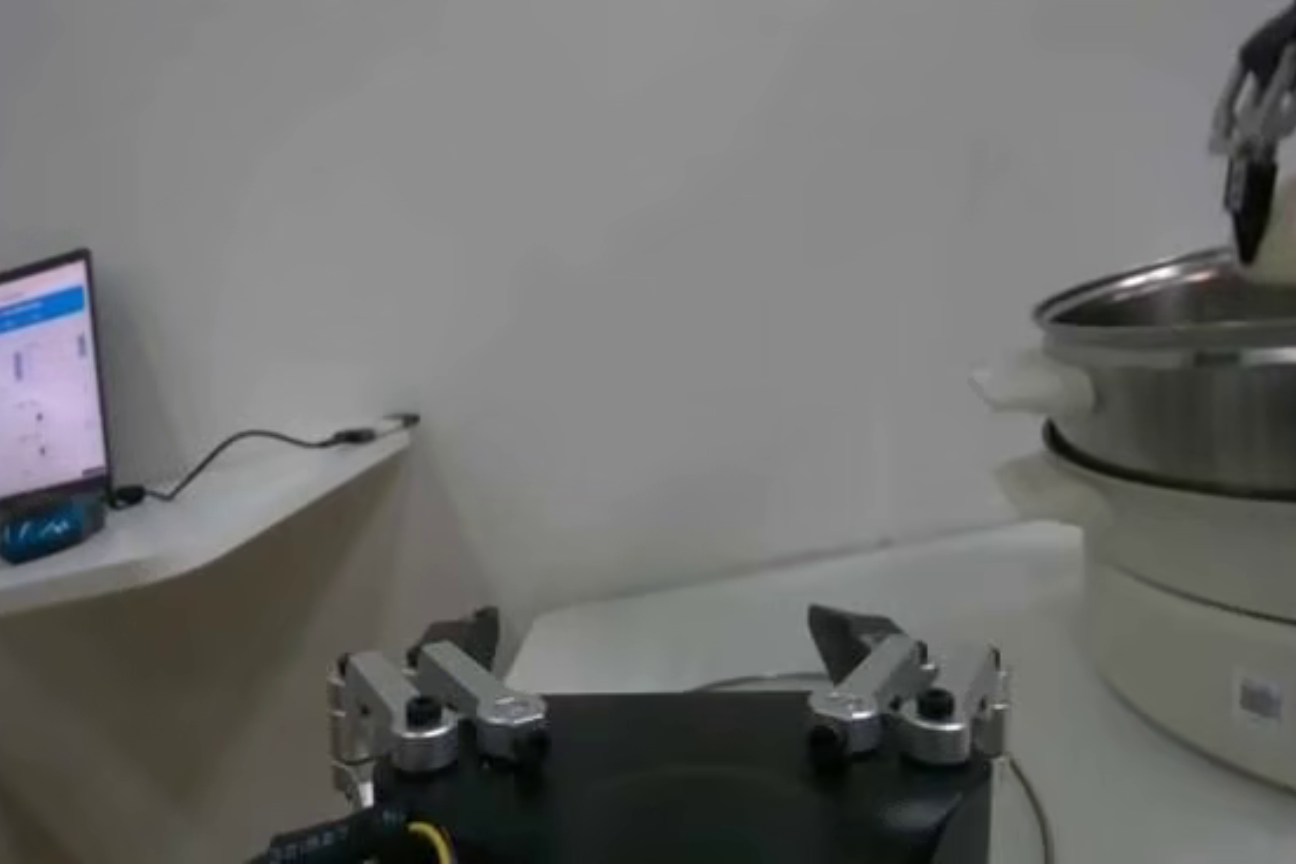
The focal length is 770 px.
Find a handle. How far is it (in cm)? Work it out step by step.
Position in the image: (1034, 386)
Opposite edges: (970, 374), (1091, 389)
Size in the image = sqrt((1091 - 970)^2 + (389 - 374)^2) = 122 px
Real size: about 6.4 cm
Depth = focal length * real size / size in the image = 770 * 6.4 / 122 = 40.4 cm
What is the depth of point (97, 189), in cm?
75.6
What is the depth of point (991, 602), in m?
0.57
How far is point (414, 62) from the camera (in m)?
0.68
